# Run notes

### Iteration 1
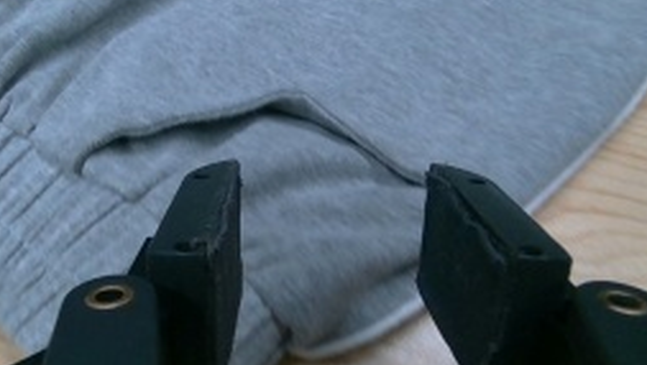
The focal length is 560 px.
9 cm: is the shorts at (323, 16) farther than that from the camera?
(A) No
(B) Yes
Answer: (B) Yes
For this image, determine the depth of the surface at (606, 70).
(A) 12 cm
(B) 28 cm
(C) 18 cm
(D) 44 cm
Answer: (C) 18 cm
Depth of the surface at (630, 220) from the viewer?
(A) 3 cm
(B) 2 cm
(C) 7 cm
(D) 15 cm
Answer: (D) 15 cm
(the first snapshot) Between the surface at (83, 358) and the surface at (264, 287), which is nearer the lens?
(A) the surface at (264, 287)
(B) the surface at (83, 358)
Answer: (B) the surface at (83, 358)

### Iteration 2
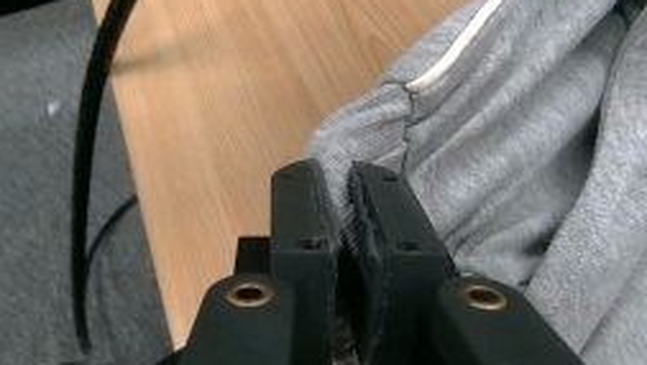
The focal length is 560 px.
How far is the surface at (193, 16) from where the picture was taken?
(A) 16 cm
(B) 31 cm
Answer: (B) 31 cm
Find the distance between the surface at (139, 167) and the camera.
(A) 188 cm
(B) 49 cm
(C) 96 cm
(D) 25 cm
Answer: (D) 25 cm
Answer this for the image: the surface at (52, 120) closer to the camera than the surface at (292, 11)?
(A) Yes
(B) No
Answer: (B) No
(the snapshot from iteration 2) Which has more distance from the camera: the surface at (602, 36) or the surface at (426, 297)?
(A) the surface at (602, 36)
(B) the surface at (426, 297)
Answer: (A) the surface at (602, 36)
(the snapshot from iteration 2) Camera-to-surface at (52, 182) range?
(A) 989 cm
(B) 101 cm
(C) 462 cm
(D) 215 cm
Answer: (B) 101 cm
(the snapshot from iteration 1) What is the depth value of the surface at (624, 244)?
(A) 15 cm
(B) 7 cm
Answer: (A) 15 cm
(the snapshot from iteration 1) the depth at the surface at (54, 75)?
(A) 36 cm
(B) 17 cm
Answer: (B) 17 cm
